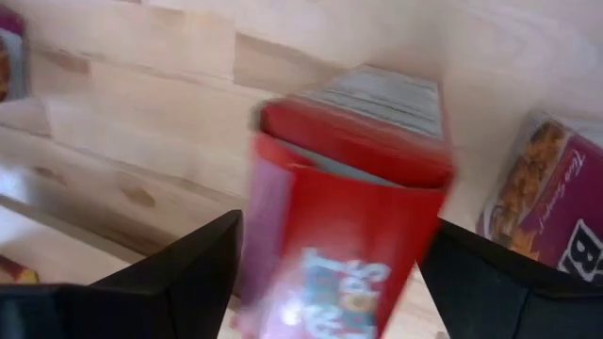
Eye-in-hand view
Query: Tell me the sideways offset of the pink Raisin Bran box at <541, 217> relative to the end effector. Answer in cm. A rough figure will do. Just the number. Count left as positive.
Result: -8
Query: Straight-line distance, gripper fingertips to the red cereal box at <354, 169>? Answer in cm. A rough figure will do. Just the number.
Result: 5
Query: Guess how far the pink Raisin Bran box at <541, 217> is from the lens. Answer in cm. A rough figure will do. Just the number.
Result: 11
